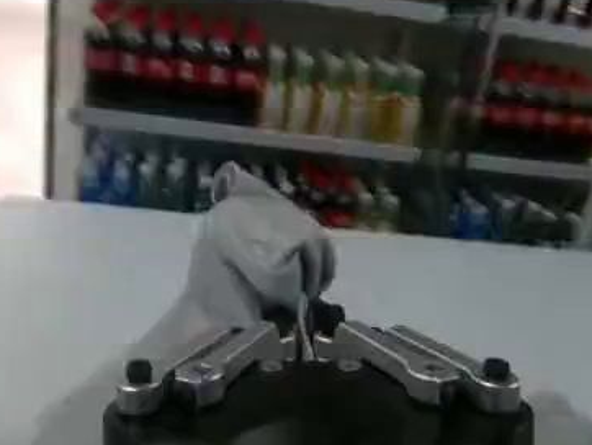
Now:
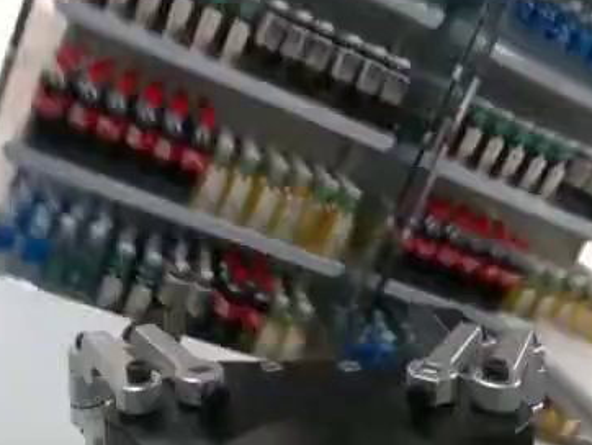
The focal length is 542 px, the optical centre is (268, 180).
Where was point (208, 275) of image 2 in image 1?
[288, 189]
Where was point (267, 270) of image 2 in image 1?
[345, 172]
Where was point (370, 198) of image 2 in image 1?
[433, 77]
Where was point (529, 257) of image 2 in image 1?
out of view
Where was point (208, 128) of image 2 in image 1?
[256, 45]
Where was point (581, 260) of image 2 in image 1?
out of view
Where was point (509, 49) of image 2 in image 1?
out of view
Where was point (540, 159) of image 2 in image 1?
out of view
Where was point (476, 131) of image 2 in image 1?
out of view
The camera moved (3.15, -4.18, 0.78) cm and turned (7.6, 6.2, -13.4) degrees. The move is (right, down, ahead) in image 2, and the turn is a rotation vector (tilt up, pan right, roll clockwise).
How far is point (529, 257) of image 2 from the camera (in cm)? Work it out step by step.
Same point in image 1: out of view, so can't triangulate
Depth ~ 159.6 cm
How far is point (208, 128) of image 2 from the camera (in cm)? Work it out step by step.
Same point in image 1: (256, 45)
Lens distortion: small
With the camera's turn undone = (256, 45) rotated by (-7.6, -6.2, 13.4) degrees = (221, 112)
Shift in y = 112 - 128 = -16 px
Pixels from centre = 112 - 180 = -68 px
Depth = (focal length * move down - pixels from centre * move ahead) / shift = (542 * (-4.18) - (-68) * 0.78) / (-16) = (-2265.56 - (-53.04)) / (-16) = -2212.52 / (-16) = 138.3 cm
